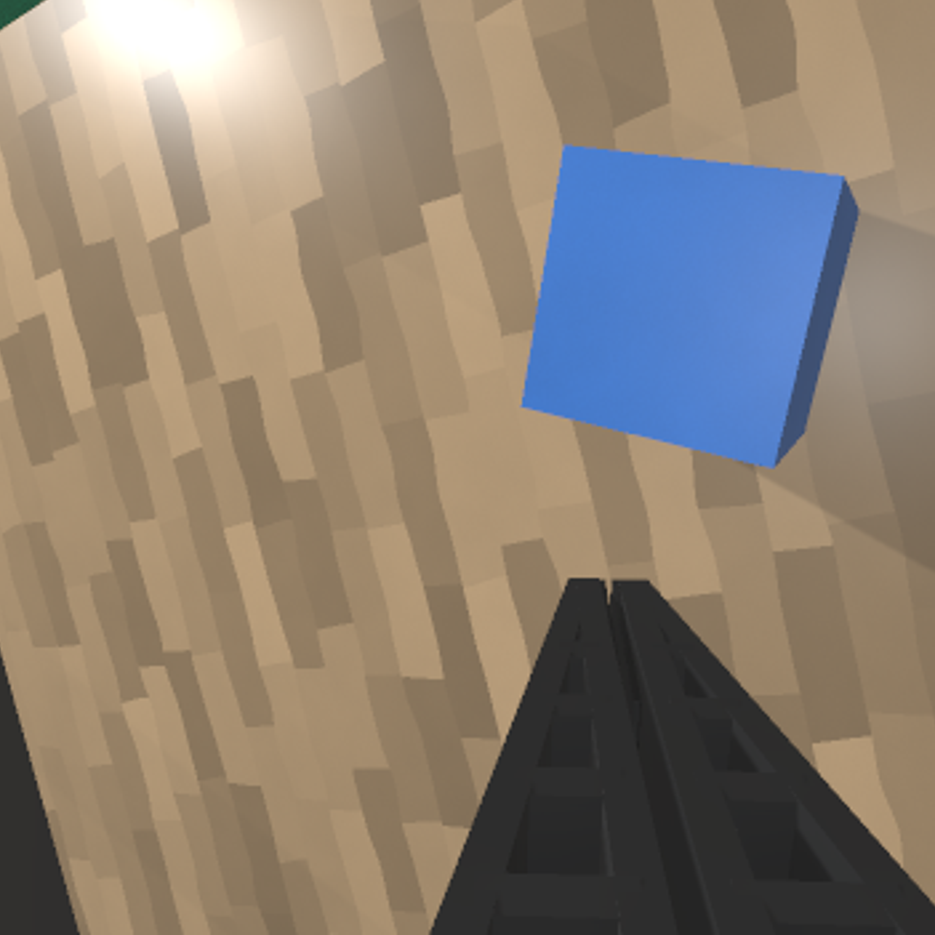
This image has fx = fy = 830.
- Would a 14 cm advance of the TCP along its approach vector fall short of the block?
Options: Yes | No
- No
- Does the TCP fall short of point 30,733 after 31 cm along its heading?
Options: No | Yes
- No
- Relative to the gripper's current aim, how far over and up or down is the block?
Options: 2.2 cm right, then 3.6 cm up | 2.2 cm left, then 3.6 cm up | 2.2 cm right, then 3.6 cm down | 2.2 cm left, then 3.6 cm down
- 2.2 cm right, then 3.6 cm up
